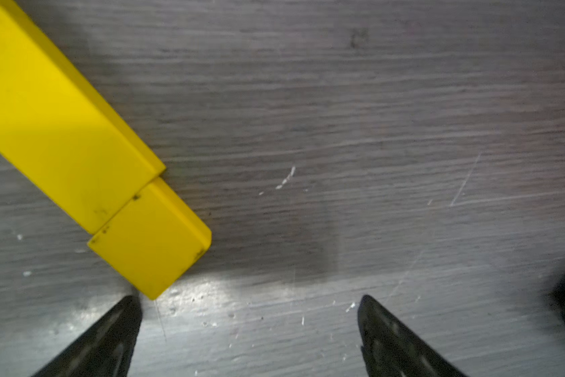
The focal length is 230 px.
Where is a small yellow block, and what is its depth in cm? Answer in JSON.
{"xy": [154, 238], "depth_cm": 7.7}
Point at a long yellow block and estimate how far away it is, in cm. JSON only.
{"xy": [13, 87], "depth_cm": 6.5}
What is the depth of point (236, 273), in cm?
10.0
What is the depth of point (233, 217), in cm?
9.6
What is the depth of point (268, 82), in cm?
8.8
